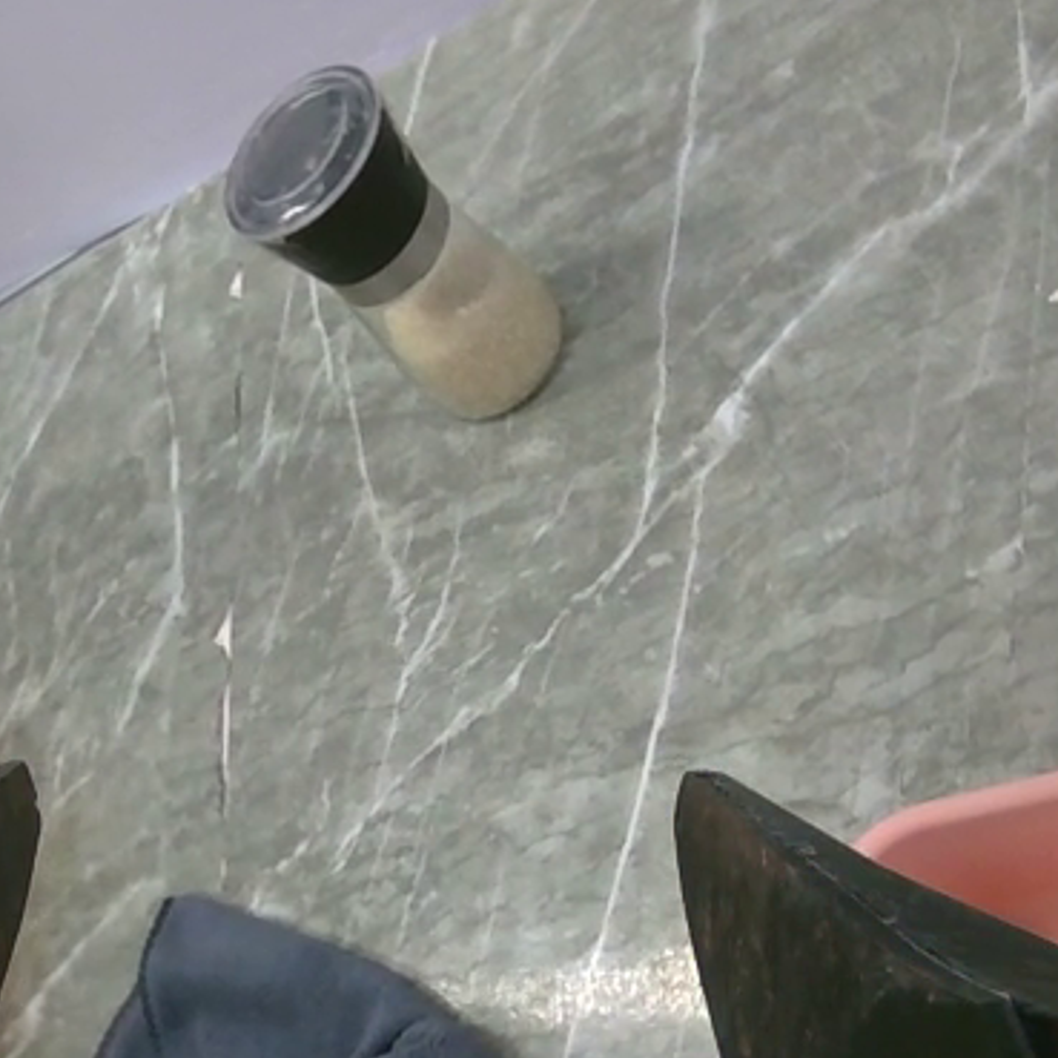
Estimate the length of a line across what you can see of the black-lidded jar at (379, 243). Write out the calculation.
True size ≈ 13.8 cm
Endpoints: (266, 112), (517, 403)
Apparent size = √((517 - 266)² + (403 - 112)²) = 384 px
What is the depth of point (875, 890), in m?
0.099
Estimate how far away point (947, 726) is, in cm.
31.6
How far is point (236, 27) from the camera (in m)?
0.555
